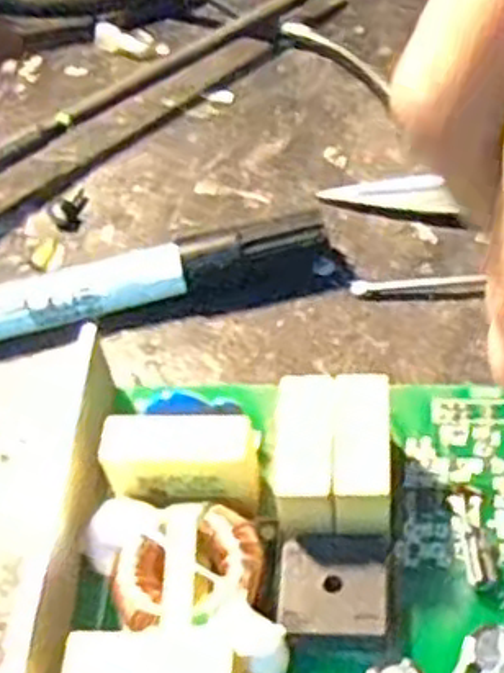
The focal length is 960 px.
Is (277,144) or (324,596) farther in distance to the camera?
(277,144)

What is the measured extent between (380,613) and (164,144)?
22.1cm

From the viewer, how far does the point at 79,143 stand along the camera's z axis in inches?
13.82

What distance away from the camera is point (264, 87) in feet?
1.167

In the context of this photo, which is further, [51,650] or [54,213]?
[54,213]

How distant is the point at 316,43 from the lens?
1.183 ft

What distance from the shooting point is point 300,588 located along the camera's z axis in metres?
0.164

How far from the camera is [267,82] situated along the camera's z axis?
0.356m

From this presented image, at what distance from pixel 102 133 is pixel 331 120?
0.081m

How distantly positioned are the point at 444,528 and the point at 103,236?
177mm

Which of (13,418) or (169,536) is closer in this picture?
(169,536)

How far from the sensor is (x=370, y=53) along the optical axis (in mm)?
358

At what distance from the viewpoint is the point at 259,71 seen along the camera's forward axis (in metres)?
0.360

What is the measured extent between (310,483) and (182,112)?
0.716 feet

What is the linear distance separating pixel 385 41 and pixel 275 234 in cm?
11.3

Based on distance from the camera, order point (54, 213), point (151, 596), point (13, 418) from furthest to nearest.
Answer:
point (54, 213)
point (13, 418)
point (151, 596)

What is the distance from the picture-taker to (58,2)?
1.241ft

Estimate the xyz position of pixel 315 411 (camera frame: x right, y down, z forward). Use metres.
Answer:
(0.012, 0.014, 0.175)

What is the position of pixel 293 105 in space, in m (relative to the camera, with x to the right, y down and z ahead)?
(0.015, -0.079, 0.347)

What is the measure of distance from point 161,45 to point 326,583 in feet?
0.867

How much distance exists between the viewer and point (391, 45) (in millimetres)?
360

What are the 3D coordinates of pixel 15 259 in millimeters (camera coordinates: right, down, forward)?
(-75, -23, 319)

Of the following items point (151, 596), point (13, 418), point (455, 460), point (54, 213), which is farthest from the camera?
point (54, 213)
